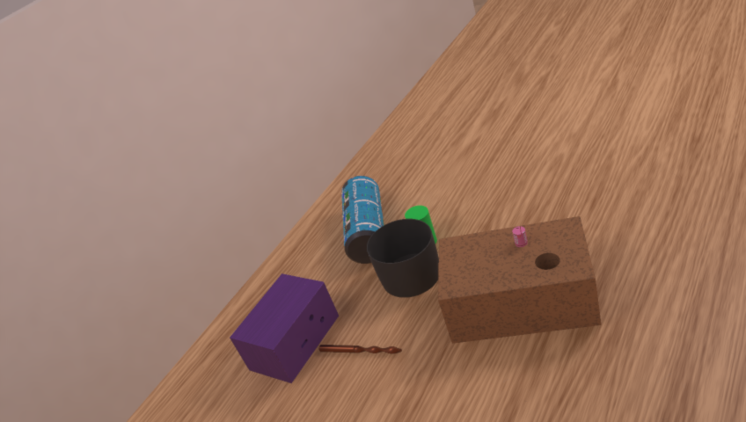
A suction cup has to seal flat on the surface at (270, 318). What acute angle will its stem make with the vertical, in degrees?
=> 0
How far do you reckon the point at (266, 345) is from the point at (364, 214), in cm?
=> 22.2
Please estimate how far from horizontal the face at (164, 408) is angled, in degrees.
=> 0
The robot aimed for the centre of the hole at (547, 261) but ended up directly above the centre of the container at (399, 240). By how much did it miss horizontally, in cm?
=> 18.1
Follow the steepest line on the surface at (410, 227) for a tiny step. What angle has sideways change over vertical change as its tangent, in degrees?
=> 1
